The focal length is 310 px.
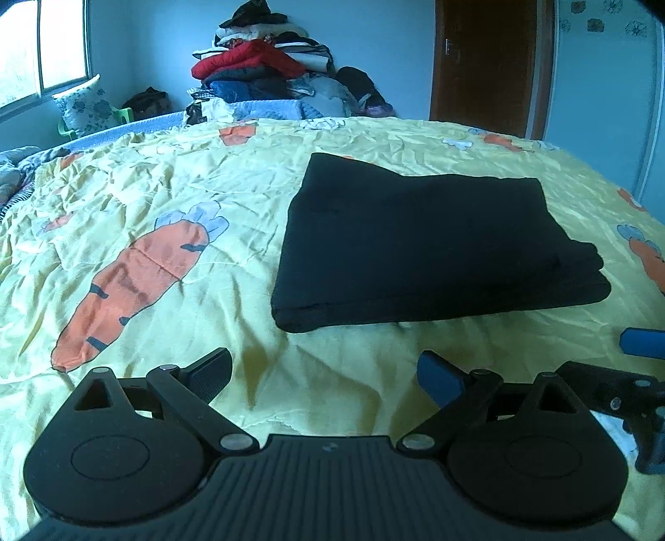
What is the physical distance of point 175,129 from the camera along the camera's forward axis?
665mm

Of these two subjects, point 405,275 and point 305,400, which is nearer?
point 305,400

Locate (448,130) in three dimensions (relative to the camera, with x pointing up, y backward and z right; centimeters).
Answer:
(32.7, -58.8, 25.7)

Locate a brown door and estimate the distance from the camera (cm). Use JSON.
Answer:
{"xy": [486, 62], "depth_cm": 166.0}

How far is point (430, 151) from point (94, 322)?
504 millimetres

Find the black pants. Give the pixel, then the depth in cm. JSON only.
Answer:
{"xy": [423, 246], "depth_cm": 21.2}

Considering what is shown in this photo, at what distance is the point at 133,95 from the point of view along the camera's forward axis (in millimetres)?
1894

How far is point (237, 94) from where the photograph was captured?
1.40 m

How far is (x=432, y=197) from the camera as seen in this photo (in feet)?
0.87

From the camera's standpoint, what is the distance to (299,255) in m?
0.21

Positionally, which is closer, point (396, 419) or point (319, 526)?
point (319, 526)

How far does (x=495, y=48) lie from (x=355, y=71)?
1104mm

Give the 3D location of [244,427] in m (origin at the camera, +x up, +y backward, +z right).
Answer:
(-0.072, -0.135, -0.043)

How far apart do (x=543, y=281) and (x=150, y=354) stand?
0.27 meters

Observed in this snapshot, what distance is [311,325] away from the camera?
18.1 centimetres

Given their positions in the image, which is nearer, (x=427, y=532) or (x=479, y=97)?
(x=427, y=532)

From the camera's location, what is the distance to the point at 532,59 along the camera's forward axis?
152.6 cm

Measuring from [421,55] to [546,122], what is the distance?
3.857 ft

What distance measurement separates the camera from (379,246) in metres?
0.21

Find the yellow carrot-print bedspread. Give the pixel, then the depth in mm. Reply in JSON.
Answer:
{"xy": [166, 199], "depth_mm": 329}
